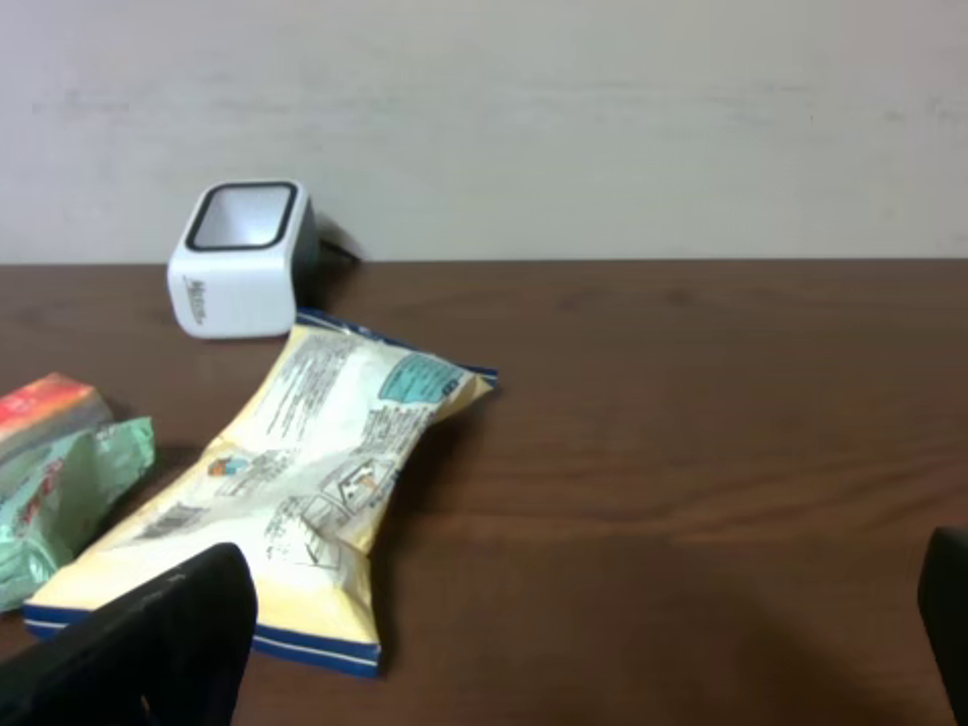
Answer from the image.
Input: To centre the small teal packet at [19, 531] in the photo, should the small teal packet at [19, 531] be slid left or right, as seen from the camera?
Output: right
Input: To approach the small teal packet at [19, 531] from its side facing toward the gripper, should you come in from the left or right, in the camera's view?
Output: right
